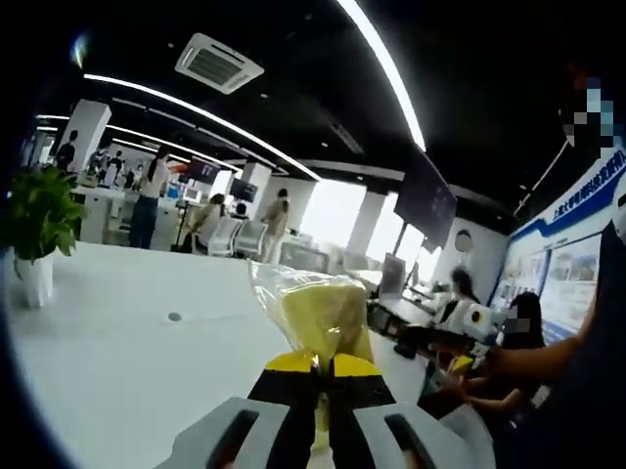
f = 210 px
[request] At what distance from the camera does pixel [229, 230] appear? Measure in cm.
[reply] 238.4 cm
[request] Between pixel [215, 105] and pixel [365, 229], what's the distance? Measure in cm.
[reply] 407.8 cm
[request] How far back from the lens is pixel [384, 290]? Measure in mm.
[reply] 1007 mm
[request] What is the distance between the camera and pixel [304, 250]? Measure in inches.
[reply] 62.7 in
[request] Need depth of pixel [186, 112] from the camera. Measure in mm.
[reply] 2996 mm
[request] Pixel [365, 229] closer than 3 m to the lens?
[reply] no
